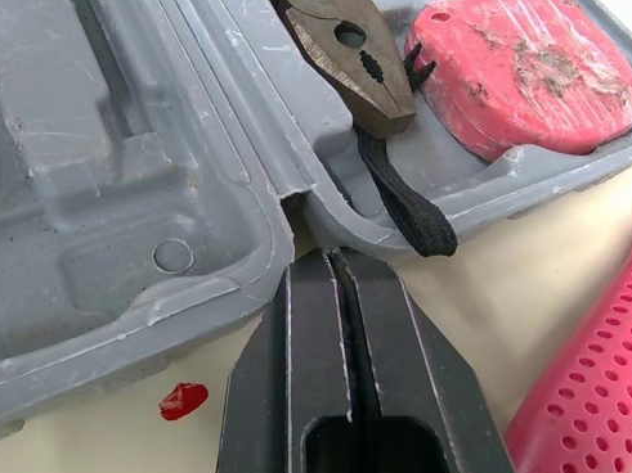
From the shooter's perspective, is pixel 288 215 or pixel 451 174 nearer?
pixel 288 215

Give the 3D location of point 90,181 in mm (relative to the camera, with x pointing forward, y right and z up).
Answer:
(97, -45, 11)

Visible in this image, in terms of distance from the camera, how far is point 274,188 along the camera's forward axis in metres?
0.098

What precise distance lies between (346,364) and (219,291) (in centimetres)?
2.8

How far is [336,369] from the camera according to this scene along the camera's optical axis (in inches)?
2.51

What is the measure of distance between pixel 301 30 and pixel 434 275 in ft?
0.225

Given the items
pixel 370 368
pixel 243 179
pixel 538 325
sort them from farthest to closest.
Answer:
pixel 538 325 > pixel 243 179 > pixel 370 368

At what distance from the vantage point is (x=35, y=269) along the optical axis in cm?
9.0

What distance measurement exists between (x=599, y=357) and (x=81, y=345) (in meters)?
0.103

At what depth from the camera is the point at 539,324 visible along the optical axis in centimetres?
12.2

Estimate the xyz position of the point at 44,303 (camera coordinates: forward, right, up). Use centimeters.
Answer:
(8.8, -5.0, -1.2)

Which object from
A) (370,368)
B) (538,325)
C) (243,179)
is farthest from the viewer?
(538,325)

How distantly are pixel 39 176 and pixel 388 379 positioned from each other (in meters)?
0.073

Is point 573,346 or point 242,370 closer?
point 242,370

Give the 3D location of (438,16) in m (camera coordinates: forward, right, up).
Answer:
(0.137, 0.033, 0.060)

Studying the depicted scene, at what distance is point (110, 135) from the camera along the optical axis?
100 millimetres

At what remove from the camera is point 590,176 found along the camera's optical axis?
0.121m

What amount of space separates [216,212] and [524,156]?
0.240 ft

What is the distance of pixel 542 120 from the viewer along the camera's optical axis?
0.412 ft

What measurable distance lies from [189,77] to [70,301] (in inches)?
2.04

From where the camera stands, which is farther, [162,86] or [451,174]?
[451,174]

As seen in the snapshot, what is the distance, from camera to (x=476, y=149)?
132 millimetres

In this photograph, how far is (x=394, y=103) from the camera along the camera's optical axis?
0.121 m
